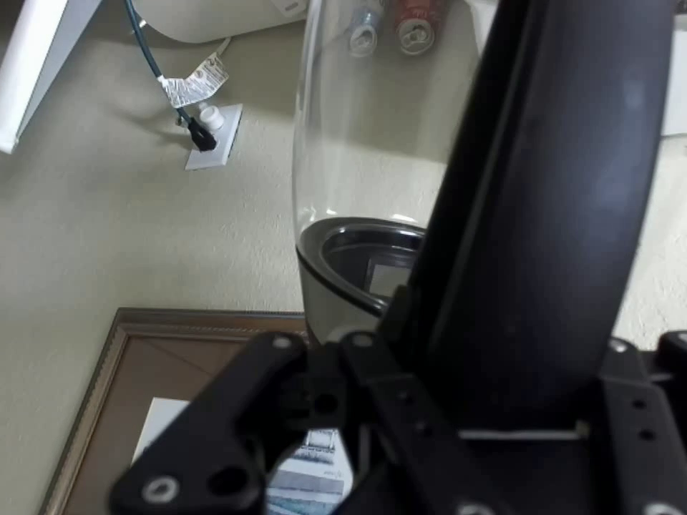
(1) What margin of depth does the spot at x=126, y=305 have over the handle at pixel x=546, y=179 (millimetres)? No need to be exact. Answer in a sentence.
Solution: I'd say 581mm.
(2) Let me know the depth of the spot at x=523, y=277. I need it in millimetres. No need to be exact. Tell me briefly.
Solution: Looks like 102mm.
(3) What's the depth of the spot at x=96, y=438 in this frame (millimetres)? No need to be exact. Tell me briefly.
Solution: 580mm.
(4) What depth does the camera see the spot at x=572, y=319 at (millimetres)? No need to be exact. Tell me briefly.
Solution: Around 104mm.
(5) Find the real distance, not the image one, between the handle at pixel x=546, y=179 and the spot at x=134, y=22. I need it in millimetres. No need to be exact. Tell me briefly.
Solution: Looks like 678mm.
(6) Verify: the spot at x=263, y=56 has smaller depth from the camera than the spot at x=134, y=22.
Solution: No.
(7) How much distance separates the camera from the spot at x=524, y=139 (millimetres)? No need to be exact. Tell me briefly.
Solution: Approximately 99mm.
